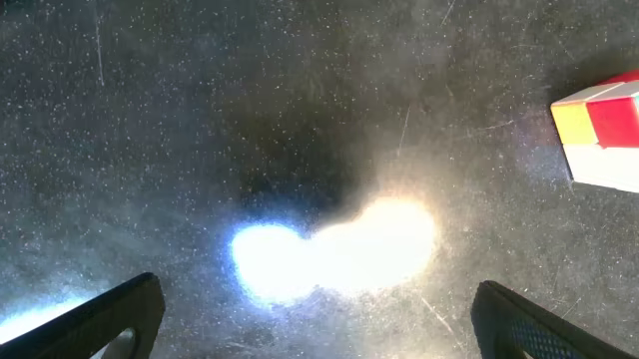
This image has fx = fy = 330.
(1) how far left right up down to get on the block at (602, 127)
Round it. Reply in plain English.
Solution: In the wrist camera view, aligning the jaws with the block at (602, 127) takes a move of 14 cm to the right and 2 cm up.
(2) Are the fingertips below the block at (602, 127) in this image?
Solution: Yes.
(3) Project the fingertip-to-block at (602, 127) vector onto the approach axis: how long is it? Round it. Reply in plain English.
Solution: Depth-wise, along the approach, the block at (602, 127) lies in front of the fingers by 9 cm.
